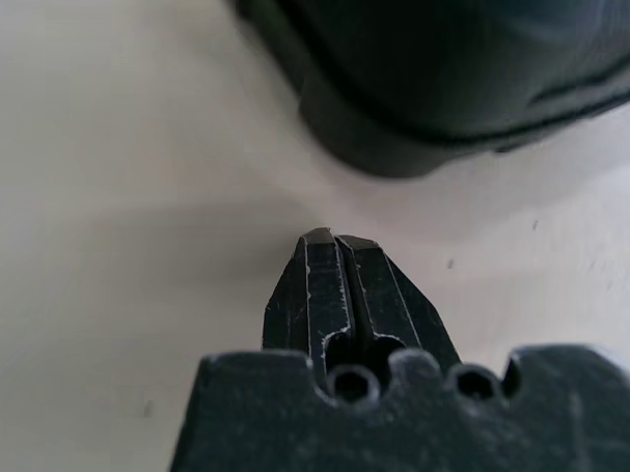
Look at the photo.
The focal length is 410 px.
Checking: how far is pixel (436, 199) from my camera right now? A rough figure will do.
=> Maybe 0.12 metres.
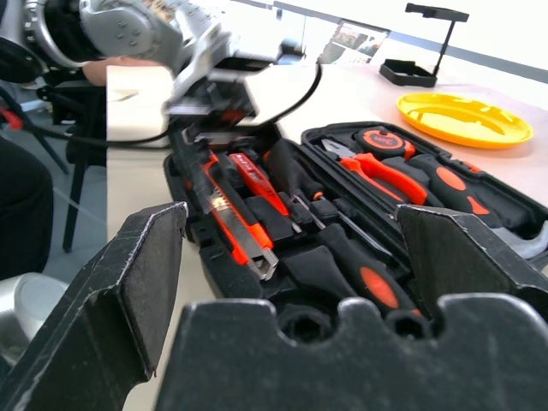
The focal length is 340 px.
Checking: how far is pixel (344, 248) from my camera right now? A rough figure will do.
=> Maybe 0.23 metres.
